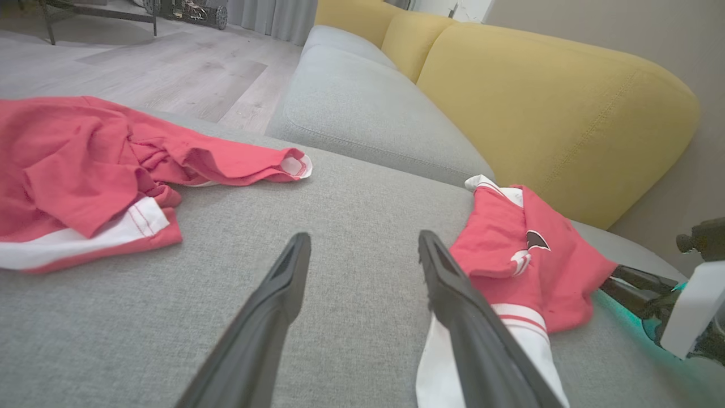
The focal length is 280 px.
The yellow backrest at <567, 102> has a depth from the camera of 60 cm.
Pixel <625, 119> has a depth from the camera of 53 cm.
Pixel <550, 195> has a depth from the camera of 64 cm.
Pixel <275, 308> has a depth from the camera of 7 cm.
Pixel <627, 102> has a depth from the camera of 52 cm.
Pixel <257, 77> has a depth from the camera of 177 cm.
